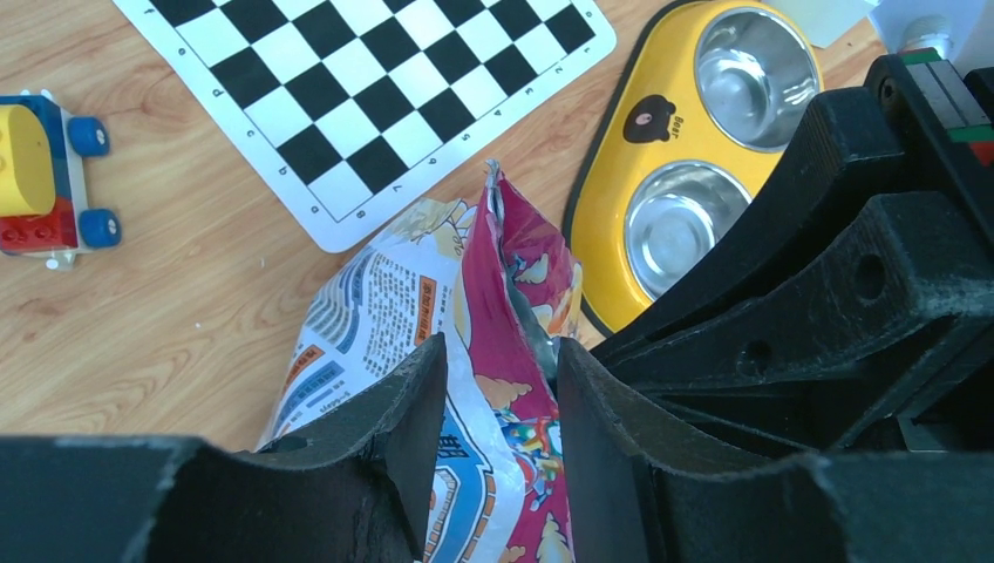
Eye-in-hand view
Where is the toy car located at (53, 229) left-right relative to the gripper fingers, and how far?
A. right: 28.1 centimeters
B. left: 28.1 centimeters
B

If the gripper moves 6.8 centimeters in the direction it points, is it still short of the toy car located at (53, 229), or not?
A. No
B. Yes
B

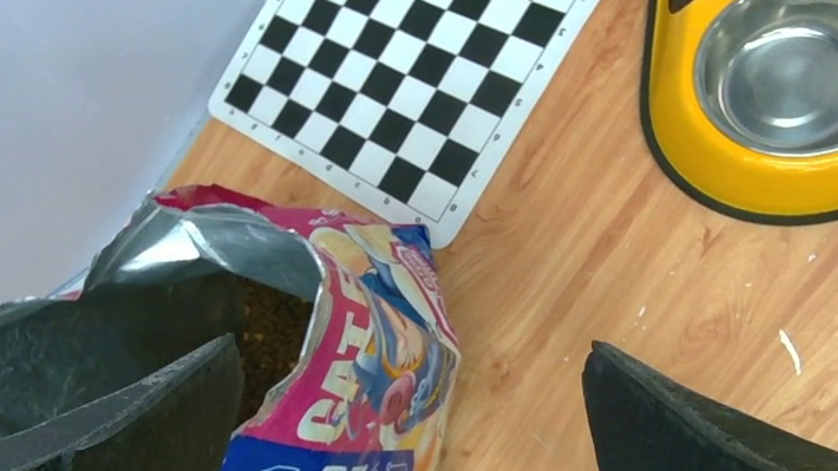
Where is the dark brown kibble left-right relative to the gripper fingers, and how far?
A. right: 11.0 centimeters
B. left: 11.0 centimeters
B

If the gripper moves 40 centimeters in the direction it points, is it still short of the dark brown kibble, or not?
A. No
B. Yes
A

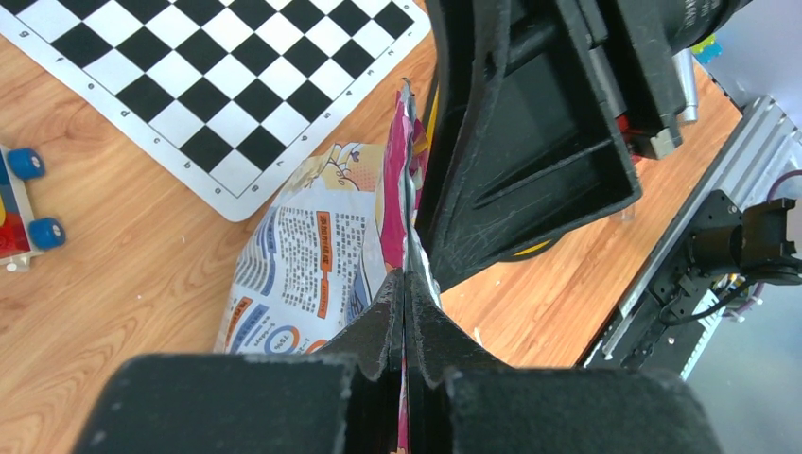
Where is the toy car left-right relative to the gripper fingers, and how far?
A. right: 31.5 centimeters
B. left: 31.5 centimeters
B

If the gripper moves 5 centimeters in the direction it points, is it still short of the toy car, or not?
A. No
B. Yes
B

